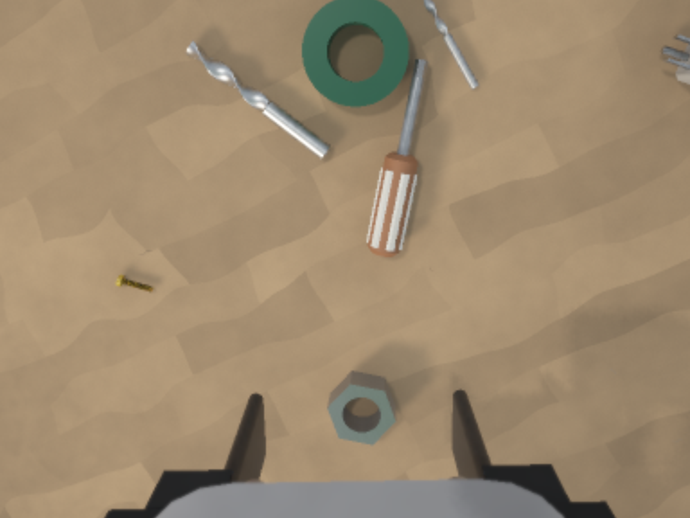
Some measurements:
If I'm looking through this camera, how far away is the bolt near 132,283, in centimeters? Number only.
42.1
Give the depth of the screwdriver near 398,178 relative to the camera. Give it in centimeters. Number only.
37.7
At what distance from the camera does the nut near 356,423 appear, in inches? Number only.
17.0
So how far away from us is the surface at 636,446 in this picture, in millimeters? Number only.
434
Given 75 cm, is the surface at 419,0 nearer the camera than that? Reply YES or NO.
YES
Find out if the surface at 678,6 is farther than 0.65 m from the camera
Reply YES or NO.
NO
